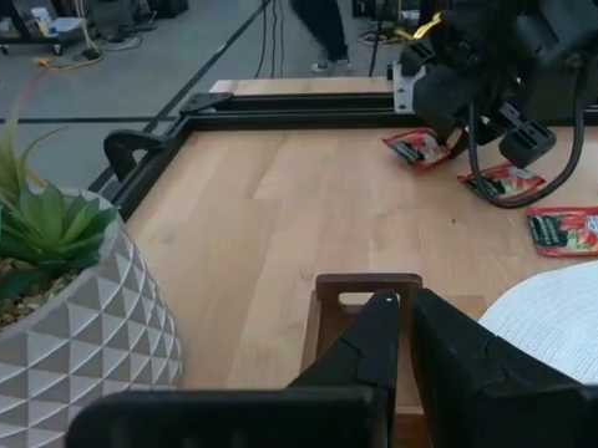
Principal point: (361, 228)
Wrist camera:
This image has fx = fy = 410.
Please provide the x, y, z coordinates, in cm, of the plant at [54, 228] in a frame centered at the closed fingertips of the gripper and aligned with the camera (x right, y down, z forward).
Answer: -16.3, -1.9, 9.0
Could you work out the 3D offset from the gripper's fingertips to the red tea sachet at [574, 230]? Three numbers please, in cm, along the camera axes: x right, y down, z forward.
Answer: 18.6, -1.6, 25.8
